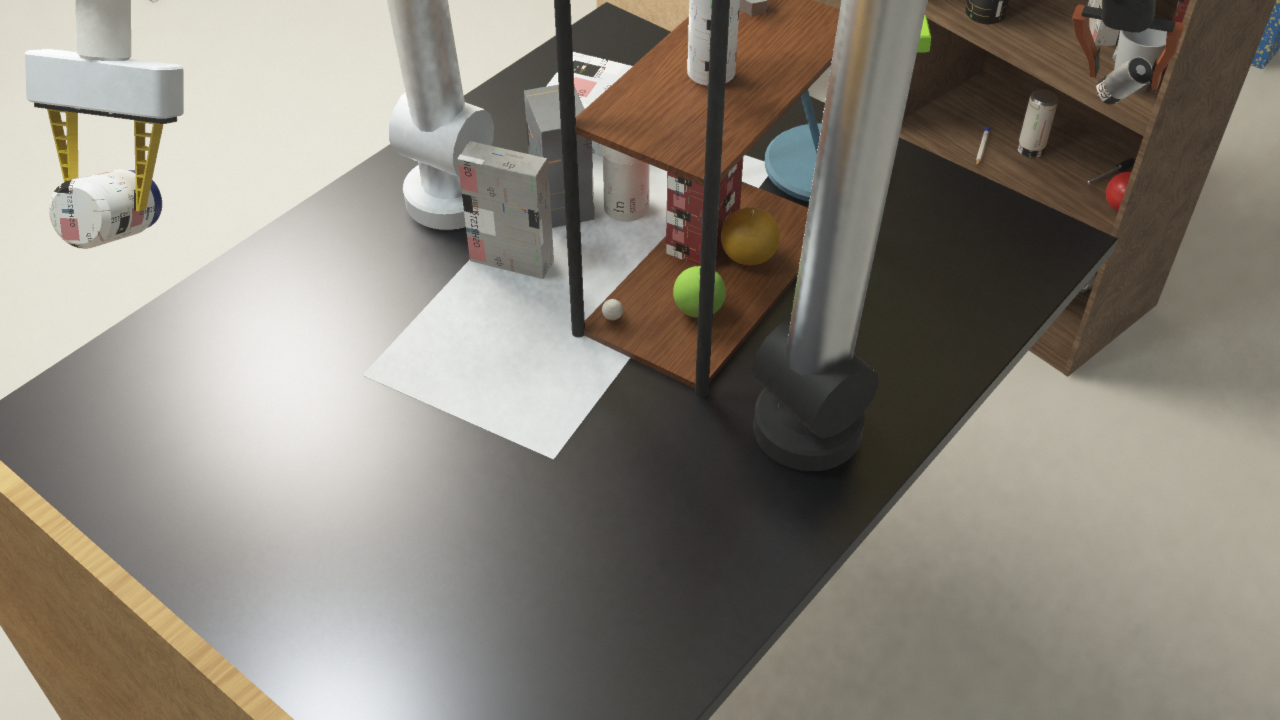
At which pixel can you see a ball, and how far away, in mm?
(612, 309), 1664 mm

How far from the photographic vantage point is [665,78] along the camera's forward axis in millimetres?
1502

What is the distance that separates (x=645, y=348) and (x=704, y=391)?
0.099 meters

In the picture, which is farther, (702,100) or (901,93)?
(702,100)

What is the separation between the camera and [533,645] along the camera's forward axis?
4.534 feet

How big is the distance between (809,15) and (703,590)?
2.224 feet

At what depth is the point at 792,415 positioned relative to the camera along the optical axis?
4.968 ft

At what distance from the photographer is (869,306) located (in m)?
1.715

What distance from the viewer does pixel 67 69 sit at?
1236 mm

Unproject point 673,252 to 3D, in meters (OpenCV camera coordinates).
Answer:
(0.043, -0.139, 1.757)

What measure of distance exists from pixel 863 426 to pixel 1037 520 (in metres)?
1.062

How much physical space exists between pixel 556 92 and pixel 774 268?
0.362 meters

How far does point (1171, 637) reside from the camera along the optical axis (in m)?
2.303

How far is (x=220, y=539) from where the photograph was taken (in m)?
1.472

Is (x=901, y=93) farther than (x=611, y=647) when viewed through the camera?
No

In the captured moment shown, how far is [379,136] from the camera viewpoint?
323.8 cm

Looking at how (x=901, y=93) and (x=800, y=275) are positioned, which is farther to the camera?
(x=800, y=275)

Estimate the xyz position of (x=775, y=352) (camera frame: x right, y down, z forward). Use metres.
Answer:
(0.148, -0.008, 1.485)

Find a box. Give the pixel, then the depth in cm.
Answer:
[507, 209], 167.8 cm
